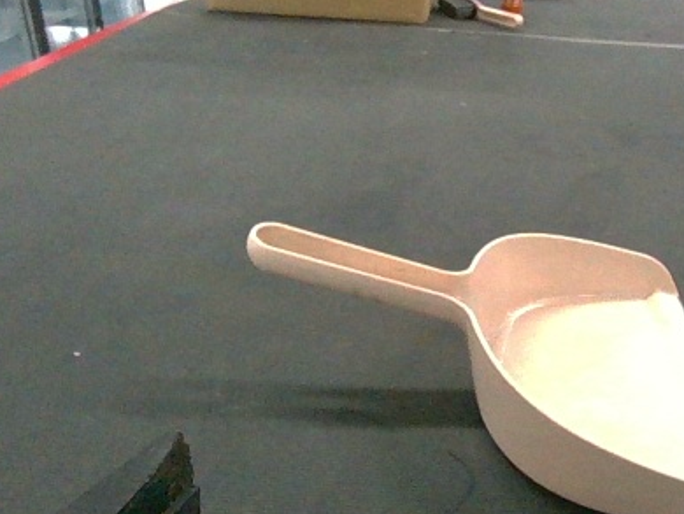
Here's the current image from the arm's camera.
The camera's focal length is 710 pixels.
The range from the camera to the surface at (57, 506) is 36 cm.
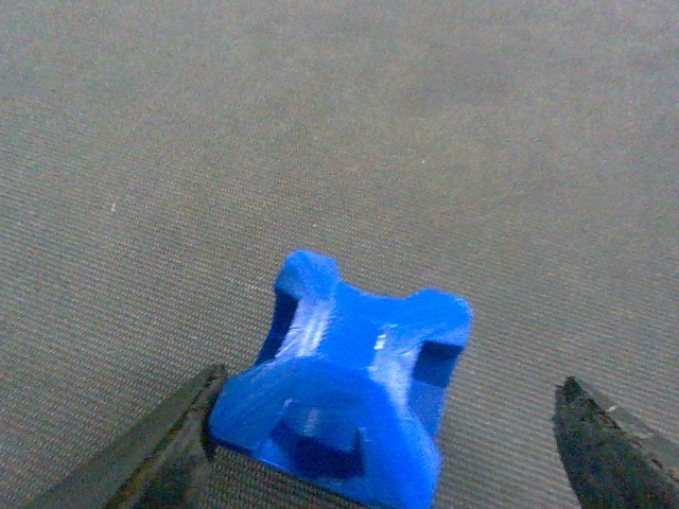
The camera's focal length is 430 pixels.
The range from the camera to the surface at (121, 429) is 15 cm.
